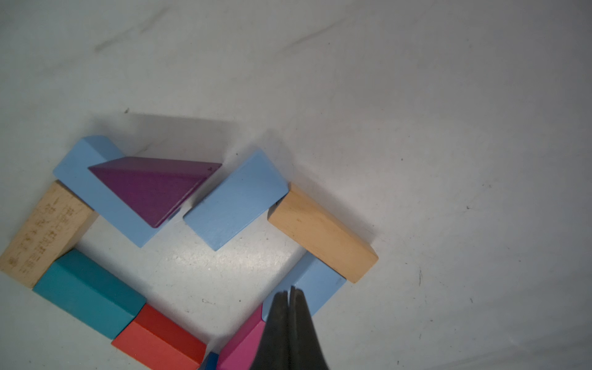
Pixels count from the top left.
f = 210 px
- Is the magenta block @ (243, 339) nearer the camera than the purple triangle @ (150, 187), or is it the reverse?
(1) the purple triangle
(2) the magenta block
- 1
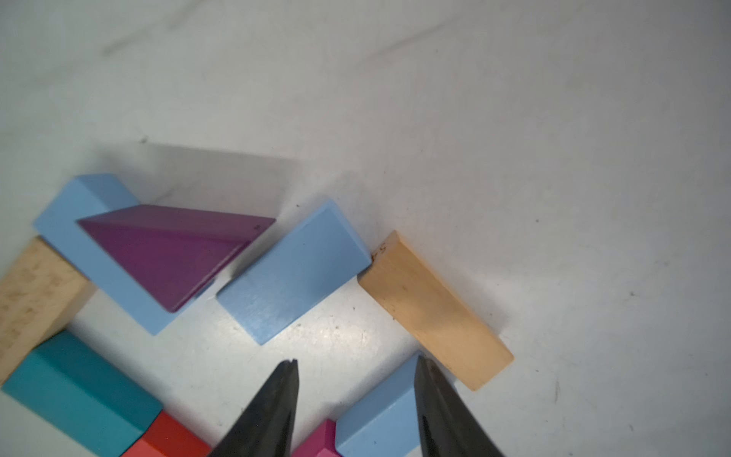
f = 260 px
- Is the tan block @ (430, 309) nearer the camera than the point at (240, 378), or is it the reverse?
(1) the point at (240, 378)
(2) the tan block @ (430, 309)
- 2
